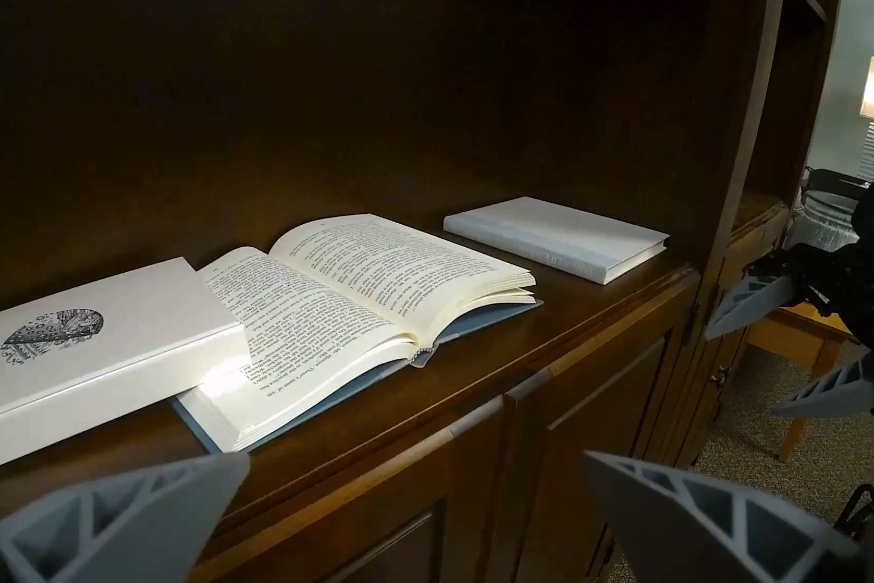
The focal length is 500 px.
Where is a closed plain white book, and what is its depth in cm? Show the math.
Position in the image: (556, 235)
Endpoints: (463, 211), (643, 262)
Span in pixels = √((643 - 463)² + (262 - 211)²) = 187 px
Real span ≈ 24.9 cm
Distance from the camera = focal length × real span / span in pixels = 500 × 24.9 / 187 = 66.6 cm
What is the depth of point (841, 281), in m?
0.310
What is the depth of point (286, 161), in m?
0.515
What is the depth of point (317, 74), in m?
0.500
